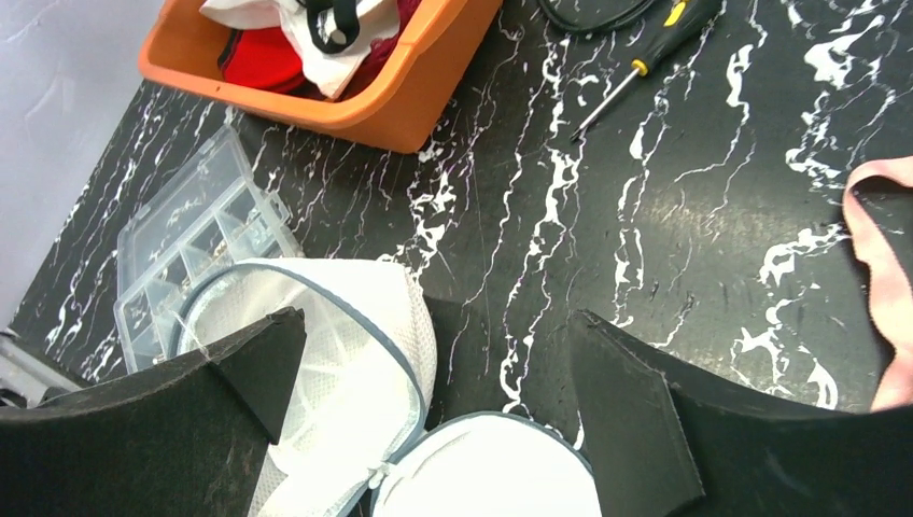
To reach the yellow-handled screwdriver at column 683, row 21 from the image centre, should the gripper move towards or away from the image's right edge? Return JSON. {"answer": "towards"}
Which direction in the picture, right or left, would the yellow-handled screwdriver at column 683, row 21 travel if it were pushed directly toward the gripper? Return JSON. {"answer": "left"}
